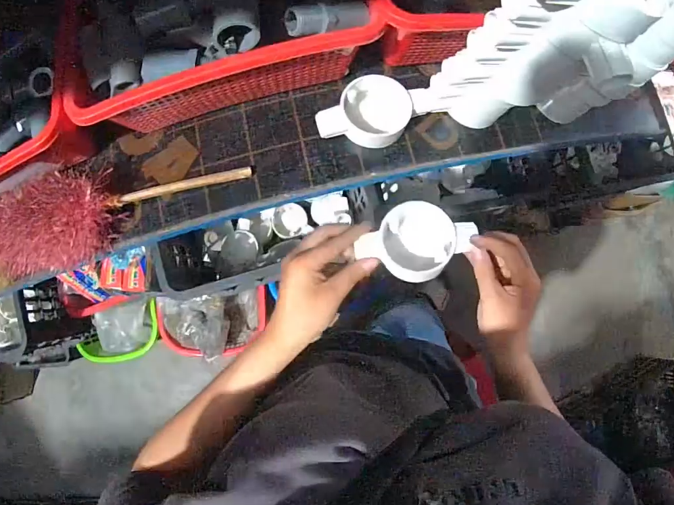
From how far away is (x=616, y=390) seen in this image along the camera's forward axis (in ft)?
3.386

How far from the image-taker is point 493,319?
333mm

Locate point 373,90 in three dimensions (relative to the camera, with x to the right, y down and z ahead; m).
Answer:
(0.034, -0.160, 0.374)

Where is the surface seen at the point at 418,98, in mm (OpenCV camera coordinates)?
(77, -149, 364)

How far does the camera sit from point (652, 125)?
1.303ft

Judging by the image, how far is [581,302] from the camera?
1278mm

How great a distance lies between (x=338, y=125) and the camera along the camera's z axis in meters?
0.362

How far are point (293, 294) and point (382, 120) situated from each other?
18.3cm

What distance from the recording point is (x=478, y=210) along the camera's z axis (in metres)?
0.779

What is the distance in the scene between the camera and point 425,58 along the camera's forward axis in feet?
1.162

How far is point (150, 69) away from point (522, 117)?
14.52 inches

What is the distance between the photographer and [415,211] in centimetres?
35.6

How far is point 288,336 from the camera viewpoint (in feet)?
1.085

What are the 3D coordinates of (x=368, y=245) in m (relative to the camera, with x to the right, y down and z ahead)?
(0.027, -0.006, 0.347)

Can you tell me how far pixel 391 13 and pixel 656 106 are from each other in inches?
16.14
